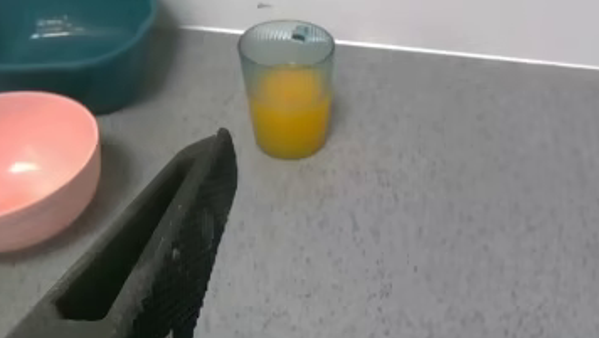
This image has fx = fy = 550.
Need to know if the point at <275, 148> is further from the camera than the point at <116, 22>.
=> Nope
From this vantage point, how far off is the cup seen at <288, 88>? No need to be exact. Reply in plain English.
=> The cup seen at <288, 88> sits about 48 centimeters away.
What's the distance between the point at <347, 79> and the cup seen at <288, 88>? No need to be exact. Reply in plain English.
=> That's roughly 18 centimeters.
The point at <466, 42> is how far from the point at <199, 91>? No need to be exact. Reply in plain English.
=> Approximately 33 centimeters.
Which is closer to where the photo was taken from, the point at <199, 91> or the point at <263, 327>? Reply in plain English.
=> Looks like the point at <263, 327>.
